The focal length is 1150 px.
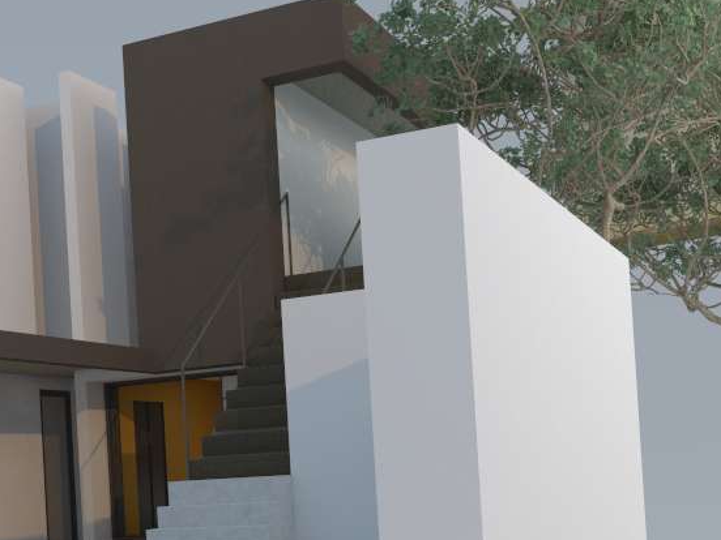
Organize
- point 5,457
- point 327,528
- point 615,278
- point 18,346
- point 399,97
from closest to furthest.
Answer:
point 615,278, point 327,528, point 18,346, point 399,97, point 5,457

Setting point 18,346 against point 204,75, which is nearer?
point 18,346

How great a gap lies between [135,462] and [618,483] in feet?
26.2

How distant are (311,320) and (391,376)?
185 inches

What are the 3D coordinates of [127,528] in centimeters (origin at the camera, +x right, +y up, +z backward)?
(-290, -319, -1395)

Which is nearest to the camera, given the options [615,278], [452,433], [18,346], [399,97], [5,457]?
[452,433]

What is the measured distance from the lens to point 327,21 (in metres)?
12.6

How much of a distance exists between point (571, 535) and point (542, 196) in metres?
1.91

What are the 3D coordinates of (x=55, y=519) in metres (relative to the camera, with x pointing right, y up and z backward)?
(-3.82, -3.10, -14.04)

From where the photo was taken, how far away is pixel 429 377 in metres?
5.12

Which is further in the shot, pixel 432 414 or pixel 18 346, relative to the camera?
pixel 18 346

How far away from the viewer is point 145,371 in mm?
12807

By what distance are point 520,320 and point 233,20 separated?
8.07 m

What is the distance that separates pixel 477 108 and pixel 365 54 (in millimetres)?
1459

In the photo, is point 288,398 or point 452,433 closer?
point 452,433

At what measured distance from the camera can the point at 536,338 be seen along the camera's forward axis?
6.15 metres

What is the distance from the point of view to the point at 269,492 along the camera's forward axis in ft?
31.6

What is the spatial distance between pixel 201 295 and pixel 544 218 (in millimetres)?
6813

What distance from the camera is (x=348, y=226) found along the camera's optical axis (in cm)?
1461

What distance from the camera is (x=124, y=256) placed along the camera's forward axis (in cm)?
1479

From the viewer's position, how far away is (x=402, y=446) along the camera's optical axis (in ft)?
16.8

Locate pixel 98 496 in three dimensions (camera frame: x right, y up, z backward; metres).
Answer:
(-3.14, -2.69, -13.51)

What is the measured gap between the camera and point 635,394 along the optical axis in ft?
28.9
